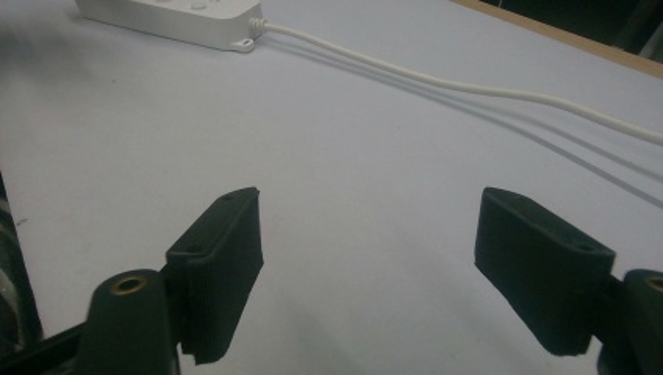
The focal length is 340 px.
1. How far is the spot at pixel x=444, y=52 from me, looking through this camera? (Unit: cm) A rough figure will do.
36 centimetres
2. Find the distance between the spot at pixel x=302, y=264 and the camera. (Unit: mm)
173 millimetres
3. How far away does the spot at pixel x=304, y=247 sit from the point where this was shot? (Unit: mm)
180 millimetres
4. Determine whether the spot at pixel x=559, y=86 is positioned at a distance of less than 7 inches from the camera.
no
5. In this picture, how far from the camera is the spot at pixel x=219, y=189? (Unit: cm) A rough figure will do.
21 centimetres
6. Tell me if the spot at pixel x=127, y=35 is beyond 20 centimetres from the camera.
yes
